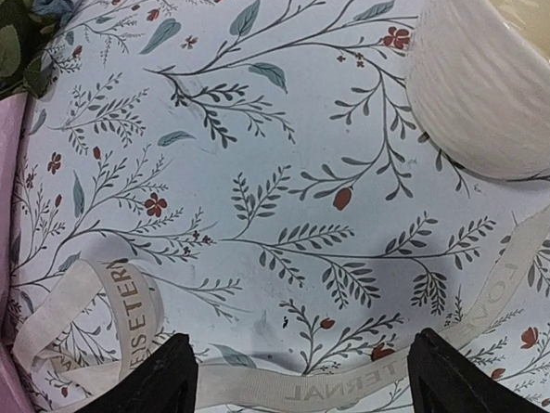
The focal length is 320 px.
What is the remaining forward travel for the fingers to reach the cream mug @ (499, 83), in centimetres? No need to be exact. 2
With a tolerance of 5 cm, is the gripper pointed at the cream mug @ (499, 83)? No
